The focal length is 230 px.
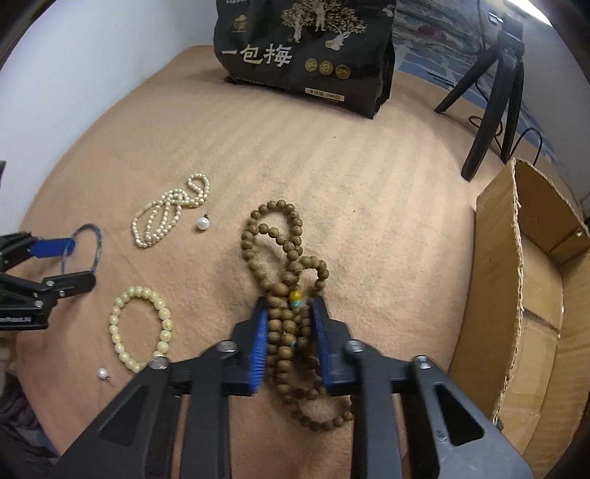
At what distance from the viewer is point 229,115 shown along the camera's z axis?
21.6 cm

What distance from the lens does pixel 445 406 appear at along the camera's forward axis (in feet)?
0.151

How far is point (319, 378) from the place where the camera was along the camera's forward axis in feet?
0.353

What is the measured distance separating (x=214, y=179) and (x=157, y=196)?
2.15 inches

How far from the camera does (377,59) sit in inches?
5.80

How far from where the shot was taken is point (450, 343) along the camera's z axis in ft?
0.353

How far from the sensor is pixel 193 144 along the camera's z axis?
0.197 m

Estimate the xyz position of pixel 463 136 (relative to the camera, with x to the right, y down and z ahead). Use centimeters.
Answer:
(21.7, -13.6, 19.9)

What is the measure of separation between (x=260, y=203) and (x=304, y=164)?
5.0 centimetres

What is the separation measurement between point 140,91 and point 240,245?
0.441m

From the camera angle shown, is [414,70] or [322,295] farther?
[414,70]

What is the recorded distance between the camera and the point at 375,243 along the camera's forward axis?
14.2cm

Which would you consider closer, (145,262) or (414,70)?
(145,262)

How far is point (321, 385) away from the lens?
10.5cm

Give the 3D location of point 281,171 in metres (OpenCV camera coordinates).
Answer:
(-0.007, -0.058, 0.172)

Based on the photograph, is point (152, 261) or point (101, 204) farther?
point (101, 204)

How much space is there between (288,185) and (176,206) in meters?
0.091
